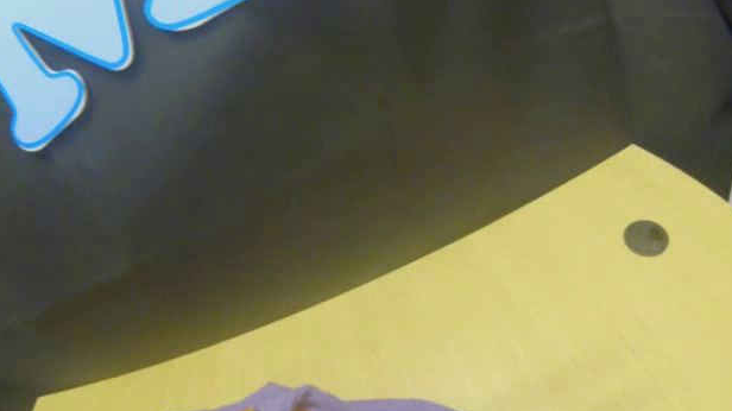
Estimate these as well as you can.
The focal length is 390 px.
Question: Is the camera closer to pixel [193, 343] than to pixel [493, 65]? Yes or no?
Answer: No.

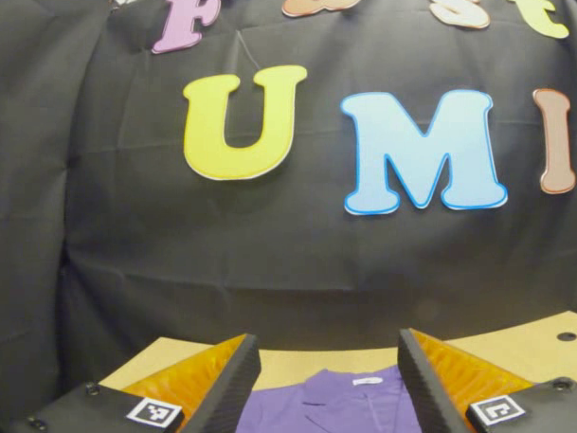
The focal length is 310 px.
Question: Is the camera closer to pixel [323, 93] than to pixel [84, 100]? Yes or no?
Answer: Yes.

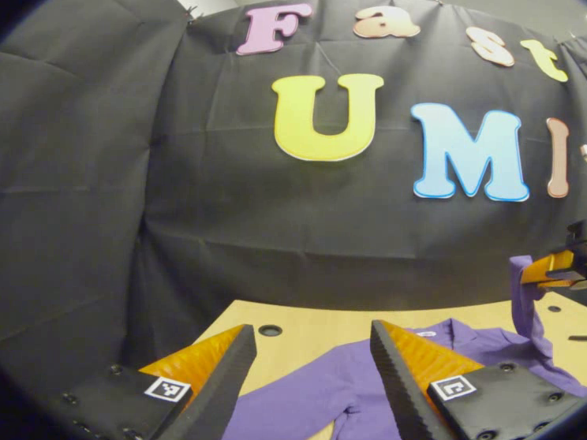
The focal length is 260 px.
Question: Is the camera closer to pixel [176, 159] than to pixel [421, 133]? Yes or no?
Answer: No.

